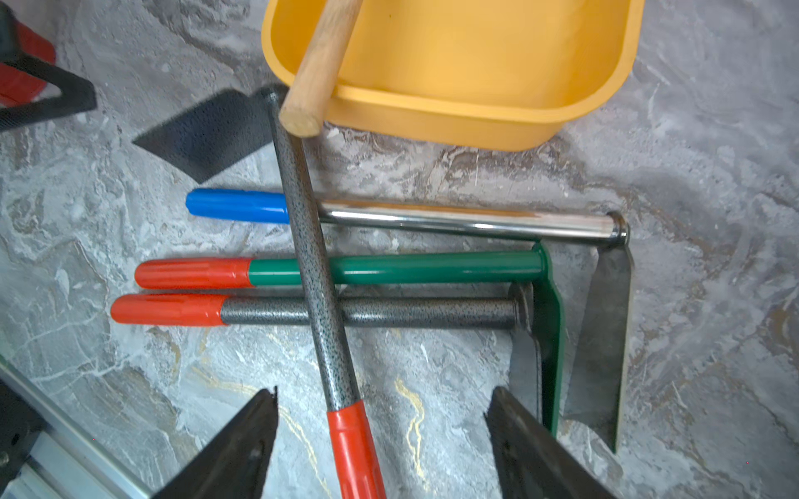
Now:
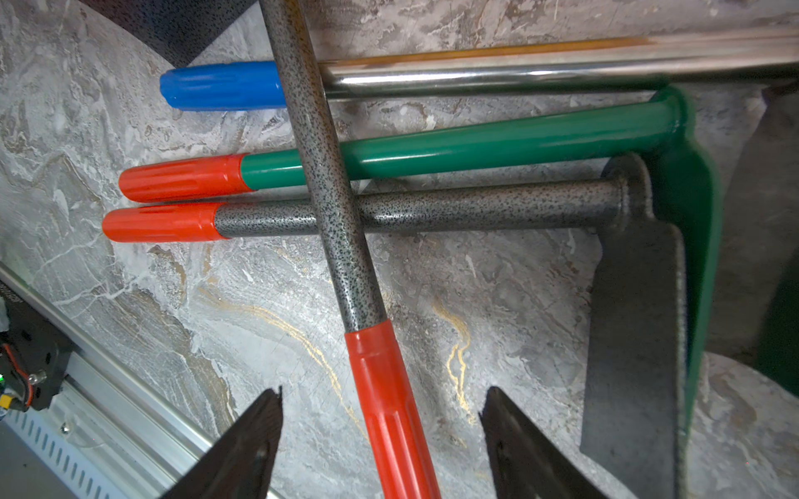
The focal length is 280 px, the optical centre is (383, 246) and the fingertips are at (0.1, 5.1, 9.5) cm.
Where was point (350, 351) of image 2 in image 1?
[330, 427]
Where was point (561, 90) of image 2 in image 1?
[480, 235]
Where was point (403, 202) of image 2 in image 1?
[374, 306]
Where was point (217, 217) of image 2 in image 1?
[223, 308]
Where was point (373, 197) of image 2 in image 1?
[352, 301]
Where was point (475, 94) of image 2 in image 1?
[425, 231]
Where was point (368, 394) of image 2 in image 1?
[343, 462]
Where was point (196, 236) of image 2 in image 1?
[200, 322]
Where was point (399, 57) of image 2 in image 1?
[374, 203]
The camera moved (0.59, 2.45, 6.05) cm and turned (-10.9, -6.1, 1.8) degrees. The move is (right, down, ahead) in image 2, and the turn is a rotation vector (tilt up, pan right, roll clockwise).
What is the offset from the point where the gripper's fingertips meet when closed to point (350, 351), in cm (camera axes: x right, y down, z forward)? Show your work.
In image 1: (330, 427)
Lens distortion: small
Corrected for the turn = (330, 427) rotated by (10.9, 6.1, -1.8) degrees = (368, 358)
Parallax in x = 368 − 350 = 18 px
Pixels from centre = 368 − 383 = -15 px
Depth = (focal length × move right − pixels from centre × move ahead) / parallax = (280 × 0.59 − (-15) × 6.05) / 18 = (165.2 − (-90.75)) / 18 = 255.95 / 18 = 14.2 cm
Right of the camera ≈ -1.7 cm
Down from the camera ≈ 5.0 cm
Offset = (right, down, depth) − fingertips = (-1.7, 5.0, 14.2) − (0.1, 5.1, 9.5) = (-1.8, -0.1, 4.7) cm
Would the fingertips close on that exact spot? no
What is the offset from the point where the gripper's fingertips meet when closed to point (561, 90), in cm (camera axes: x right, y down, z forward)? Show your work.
In image 1: (480, 235)
Lens distortion: small, but non-square pixels can throw off triangulation
Depth ≈ 14.7 cm
Right of the camera ≈ 9.4 cm
Down from the camera ≈ -7.7 cm
Offset = (right, down, depth) − fingertips = (9.4, -7.7, 14.7) − (0.1, 5.1, 9.5) = (9.3, -12.8, 5.2) cm
Would the fingertips close on that exact spot? no
